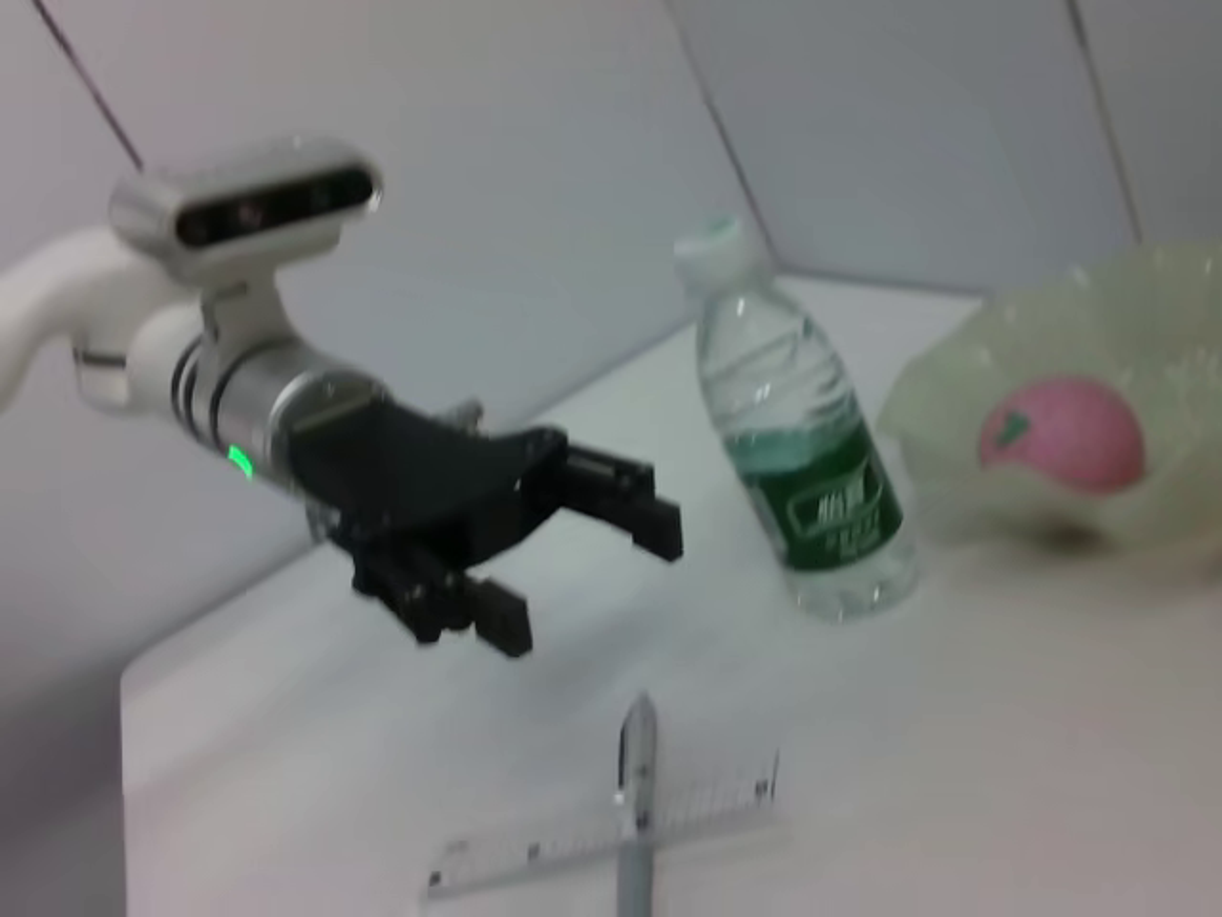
Let's figure out how wide the bottle is. (in mm) A gripper closing on the bottle needs an opening of about 57 millimetres.
Give an estimate of the overall length of the bottle. (in mm) Tip to tip, the bottle measures about 178 millimetres.
hey which is further back, the pale green fruit plate or the bottle Comparing the pale green fruit plate with the bottle, the object at greater depth is the pale green fruit plate.
